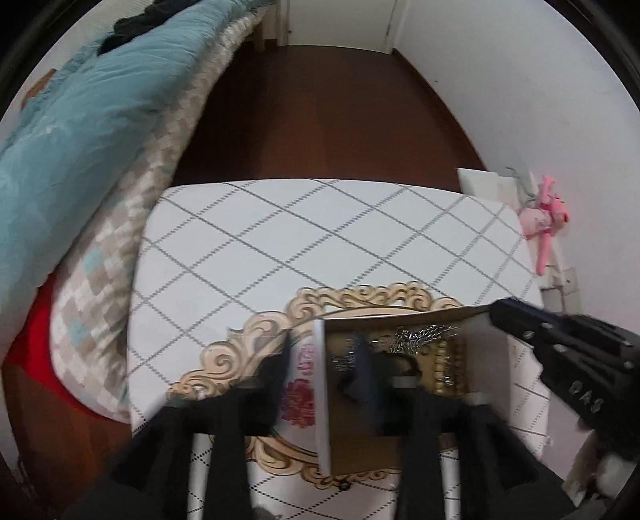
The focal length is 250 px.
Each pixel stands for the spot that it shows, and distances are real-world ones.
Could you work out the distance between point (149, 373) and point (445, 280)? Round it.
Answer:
13 inches.
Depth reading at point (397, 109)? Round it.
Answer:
41 inches.
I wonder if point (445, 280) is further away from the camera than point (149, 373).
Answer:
Yes.
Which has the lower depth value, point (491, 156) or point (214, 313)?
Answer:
Point (214, 313).
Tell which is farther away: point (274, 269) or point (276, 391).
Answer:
Point (274, 269).
